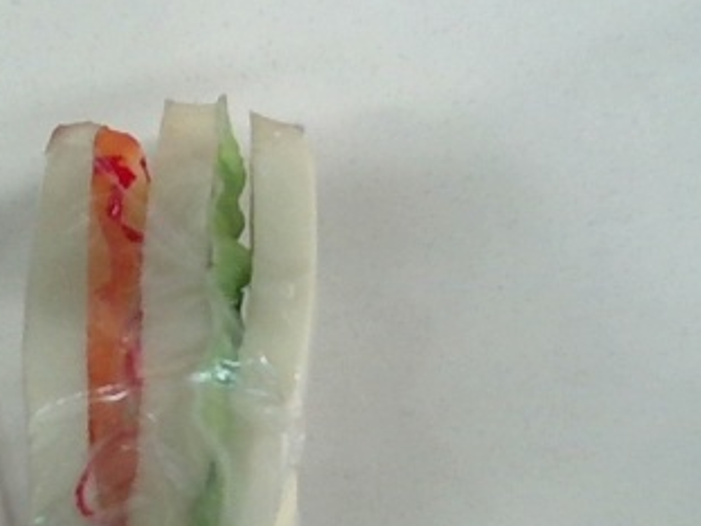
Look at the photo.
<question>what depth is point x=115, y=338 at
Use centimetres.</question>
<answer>~13.5 cm</answer>
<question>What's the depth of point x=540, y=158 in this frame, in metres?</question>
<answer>~0.229 m</answer>
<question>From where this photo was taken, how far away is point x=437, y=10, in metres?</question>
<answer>~0.219 m</answer>
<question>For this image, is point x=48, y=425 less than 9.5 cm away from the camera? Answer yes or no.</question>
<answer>No</answer>
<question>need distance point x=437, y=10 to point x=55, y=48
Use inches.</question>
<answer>~3.8 in</answer>
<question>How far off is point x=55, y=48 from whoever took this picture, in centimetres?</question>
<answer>~21.7 cm</answer>
